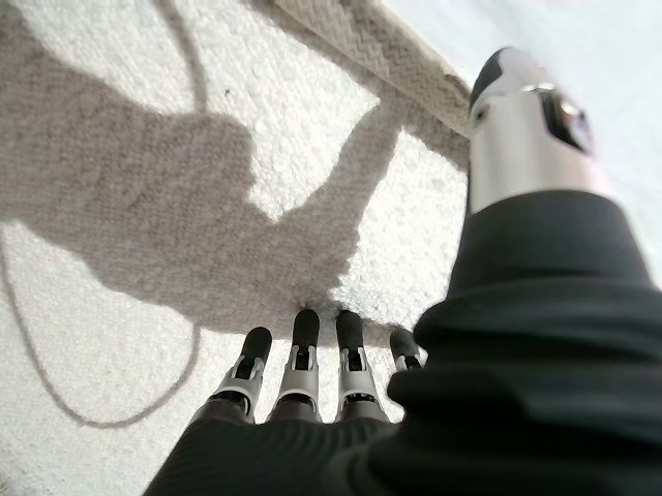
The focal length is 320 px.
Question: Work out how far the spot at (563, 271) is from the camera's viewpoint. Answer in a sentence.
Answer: The spot at (563, 271) sits 2 inches from the camera.

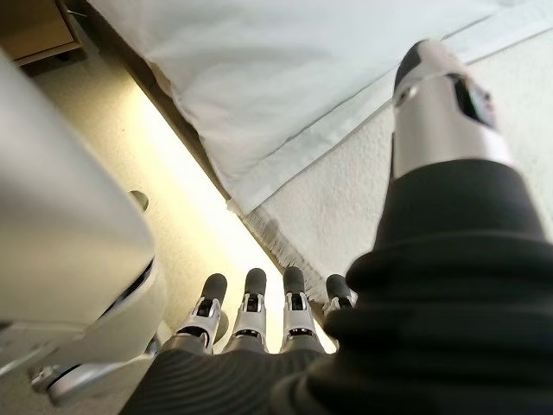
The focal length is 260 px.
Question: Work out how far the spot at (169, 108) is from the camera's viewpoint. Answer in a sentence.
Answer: The spot at (169, 108) sits 22 inches from the camera.

